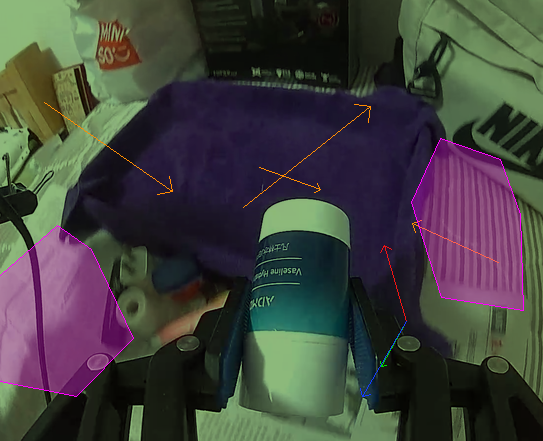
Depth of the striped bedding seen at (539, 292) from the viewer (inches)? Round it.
~7 in.
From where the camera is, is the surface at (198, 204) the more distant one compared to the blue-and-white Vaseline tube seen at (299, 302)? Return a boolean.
True
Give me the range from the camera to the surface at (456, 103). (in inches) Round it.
~9 in.
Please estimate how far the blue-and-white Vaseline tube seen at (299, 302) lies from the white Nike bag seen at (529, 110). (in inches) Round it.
~9 in.
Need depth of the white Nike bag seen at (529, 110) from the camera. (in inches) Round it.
~6 in.
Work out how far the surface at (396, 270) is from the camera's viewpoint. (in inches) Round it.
~7 in.
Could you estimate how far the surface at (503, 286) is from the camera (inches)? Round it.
~7 in.
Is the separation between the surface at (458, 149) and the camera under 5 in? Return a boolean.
False
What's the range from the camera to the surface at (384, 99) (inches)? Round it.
~11 in.
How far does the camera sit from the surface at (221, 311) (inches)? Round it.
~4 in.
